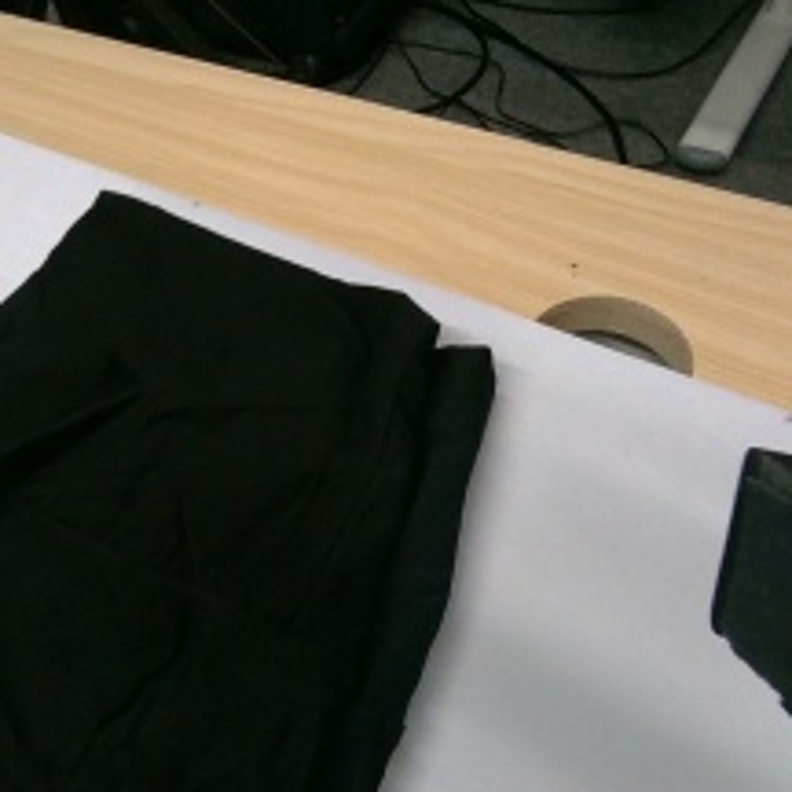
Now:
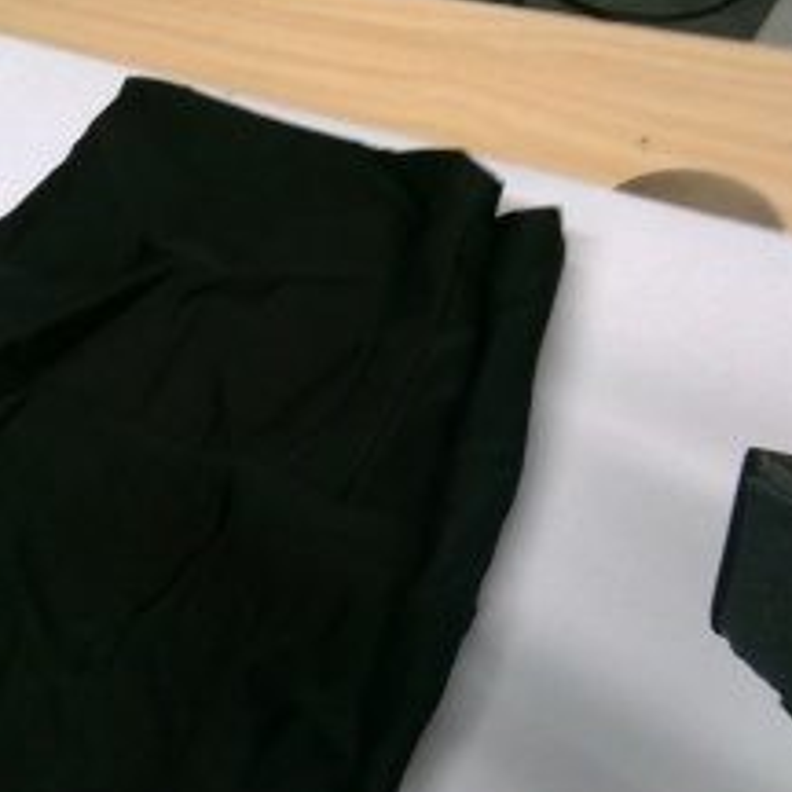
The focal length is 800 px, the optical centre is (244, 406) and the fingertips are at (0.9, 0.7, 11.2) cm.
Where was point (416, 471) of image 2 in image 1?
[353, 600]
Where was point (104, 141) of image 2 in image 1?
[78, 252]
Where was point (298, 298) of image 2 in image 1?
[254, 426]
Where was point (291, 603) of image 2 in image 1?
[239, 722]
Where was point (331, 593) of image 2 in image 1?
[275, 714]
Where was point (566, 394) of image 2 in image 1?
[490, 525]
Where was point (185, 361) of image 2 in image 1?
[149, 483]
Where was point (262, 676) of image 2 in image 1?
[212, 790]
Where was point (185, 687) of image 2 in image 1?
out of view
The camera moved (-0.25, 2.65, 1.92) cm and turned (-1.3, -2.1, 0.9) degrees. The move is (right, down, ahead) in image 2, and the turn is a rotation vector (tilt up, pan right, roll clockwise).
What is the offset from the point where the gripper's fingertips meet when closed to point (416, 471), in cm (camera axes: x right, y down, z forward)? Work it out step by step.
Match in image 1: (353, 600)
Lens distortion: small
With the camera's turn undone = (353, 600) rotated by (1.3, 2.1, -0.9) degrees = (385, 580)
Parallax in y = 580 - 471 = 109 px
Pixels from centre = 580 - 406 = 174 px
Depth = (focal length × move down - pixels from centre × move ahead) / parallax = (800 × 2.65 - 174 × 1.92) / 109 = (2120 - 334.08) / 109 = 1785.92 / 109 = 16.4 cm
Right of the camera = (x - centre x) × depth / focal length = (416 - 244) × 16.4 / 800 = 3.5 cm
Down from the camera = (y - centre y) × depth / focal length = (471 - 406) × 16.4 / 800 = 1.3 cm
From the fingertips = (right, down, depth) - fingertips = (3.5, 1.3, 16.4) - (0.9, 0.7, 11.2) = (2.6, 0.6, 5.2) cm
Would closing now pinch that exact spot? no
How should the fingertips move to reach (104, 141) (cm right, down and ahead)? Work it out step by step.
Match in image 1: (78, 252)
Lens distortion: small
With the camera's turn undone = (78, 252) rotated by (1.3, 2.1, -0.9) degrees = (105, 237)
Parallax in y = 237 - 141 = 96 px
Pixels from centre = 237 - 406 = -169 px
Depth = (focal length × move down - pixels from centre × move ahead) / parallax = (800 × 2.65 - (-169) × 1.92) / 96 = (2120 - (-324.48)) / 96 = 2444.48 / 96 = 25.5 cm
Right of the camera = (x - centre x) × depth / focal length = (104 - 244) × 25.5 / 800 = -4.5 cm
Down from the camera = (y - centre y) × depth / focal length = (141 - 406) × 25.5 / 800 = -8.4 cm
From the fingertips = (right, down, depth) - fingertips = (-4.5, -8.4, 25.5) - (0.9, 0.7, 11.2) = (-5.4, -9.1, 14.3) cm
Would closing now pinch that exact spot? no
